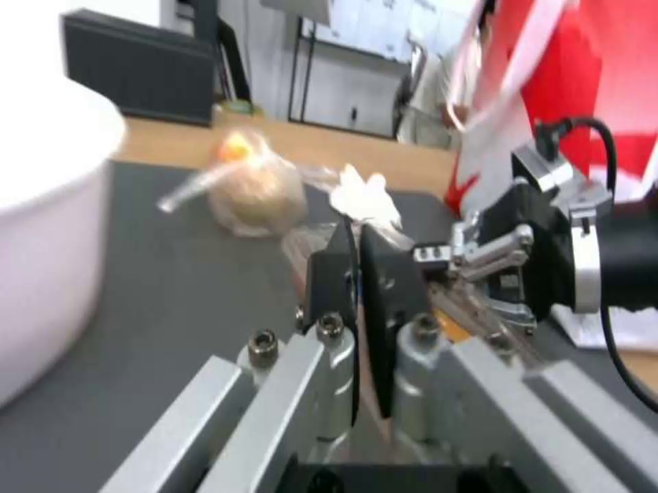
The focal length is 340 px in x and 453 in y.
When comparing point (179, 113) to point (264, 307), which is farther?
point (179, 113)

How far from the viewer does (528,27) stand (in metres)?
0.302

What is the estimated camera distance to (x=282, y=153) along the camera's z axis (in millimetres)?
573

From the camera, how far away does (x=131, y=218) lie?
1.018ft

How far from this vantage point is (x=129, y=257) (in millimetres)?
270

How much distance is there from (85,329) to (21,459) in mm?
69

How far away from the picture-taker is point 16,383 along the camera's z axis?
0.533 ft

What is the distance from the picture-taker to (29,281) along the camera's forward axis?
0.484 feet

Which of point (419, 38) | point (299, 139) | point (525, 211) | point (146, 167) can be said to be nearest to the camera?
point (525, 211)

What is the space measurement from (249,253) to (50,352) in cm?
16.0

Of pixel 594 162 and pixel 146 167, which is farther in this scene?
pixel 146 167

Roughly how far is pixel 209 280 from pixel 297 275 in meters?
0.076

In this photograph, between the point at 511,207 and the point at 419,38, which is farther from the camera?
the point at 419,38

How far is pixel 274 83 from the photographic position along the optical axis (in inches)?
114.41

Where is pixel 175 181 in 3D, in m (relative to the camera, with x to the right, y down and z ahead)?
(-0.177, -0.057, 0.383)

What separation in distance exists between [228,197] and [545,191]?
0.251 m

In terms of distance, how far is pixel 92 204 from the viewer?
0.178m

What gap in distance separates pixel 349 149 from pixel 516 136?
36.6 centimetres

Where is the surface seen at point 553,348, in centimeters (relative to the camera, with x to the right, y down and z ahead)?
(21.4, 7.2, 31.2)

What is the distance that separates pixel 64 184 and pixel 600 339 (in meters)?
0.425

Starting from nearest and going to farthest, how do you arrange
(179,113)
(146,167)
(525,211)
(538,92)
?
(525,211), (538,92), (146,167), (179,113)

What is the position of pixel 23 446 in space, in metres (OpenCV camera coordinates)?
(-0.145, 0.071, 0.156)

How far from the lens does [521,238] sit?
18.8 cm
